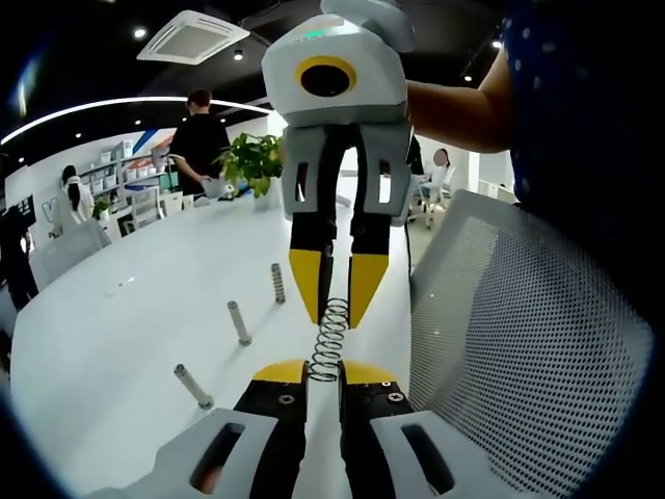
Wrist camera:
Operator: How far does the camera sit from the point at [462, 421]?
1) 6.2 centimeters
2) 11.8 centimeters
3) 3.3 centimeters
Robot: 2)
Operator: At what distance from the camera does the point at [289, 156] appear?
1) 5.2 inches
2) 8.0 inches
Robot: 1)
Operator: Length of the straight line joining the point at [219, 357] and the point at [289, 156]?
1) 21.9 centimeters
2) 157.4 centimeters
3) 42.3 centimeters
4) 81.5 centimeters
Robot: 1)
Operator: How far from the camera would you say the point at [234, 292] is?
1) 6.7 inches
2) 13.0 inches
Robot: 2)
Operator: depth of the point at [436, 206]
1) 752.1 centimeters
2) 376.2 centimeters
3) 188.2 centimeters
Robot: 2)
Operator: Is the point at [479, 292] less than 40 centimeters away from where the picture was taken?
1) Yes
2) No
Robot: 1)
